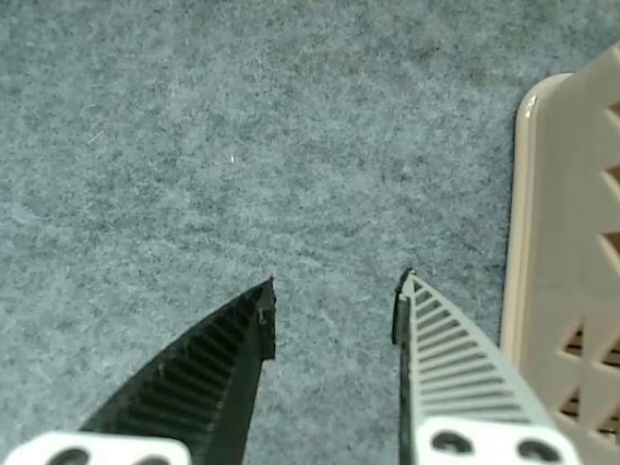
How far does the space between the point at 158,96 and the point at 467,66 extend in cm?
10.0

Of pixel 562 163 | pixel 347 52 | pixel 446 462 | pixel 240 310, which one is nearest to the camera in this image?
pixel 446 462

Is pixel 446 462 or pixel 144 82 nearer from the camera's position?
pixel 446 462

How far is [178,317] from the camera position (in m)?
0.150

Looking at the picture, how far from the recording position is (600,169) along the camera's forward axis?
0.389ft

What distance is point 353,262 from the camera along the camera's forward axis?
15.4 centimetres

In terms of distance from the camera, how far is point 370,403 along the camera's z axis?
0.151 metres

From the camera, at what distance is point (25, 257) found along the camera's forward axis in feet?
0.492

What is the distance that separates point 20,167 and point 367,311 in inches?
4.59

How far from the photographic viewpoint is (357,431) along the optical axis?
15.1 cm

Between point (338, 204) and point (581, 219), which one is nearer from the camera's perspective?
point (581, 219)

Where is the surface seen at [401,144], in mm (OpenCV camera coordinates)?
(29, -28, 158)

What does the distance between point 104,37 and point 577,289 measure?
0.511 feet

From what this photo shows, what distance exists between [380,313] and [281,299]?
0.102ft

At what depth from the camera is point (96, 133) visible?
0.154 m

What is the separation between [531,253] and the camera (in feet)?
0.490

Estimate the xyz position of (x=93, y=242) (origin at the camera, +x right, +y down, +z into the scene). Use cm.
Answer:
(-6.7, 0.3, 15.1)

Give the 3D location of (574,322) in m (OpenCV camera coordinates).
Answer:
(0.065, 0.022, 0.123)

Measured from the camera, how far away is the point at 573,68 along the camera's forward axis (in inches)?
6.40

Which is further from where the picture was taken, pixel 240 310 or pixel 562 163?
pixel 562 163

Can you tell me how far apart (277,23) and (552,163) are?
0.095 metres

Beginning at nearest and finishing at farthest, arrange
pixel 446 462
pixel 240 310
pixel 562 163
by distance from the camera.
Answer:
pixel 446 462 → pixel 240 310 → pixel 562 163

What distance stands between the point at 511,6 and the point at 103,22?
133 millimetres
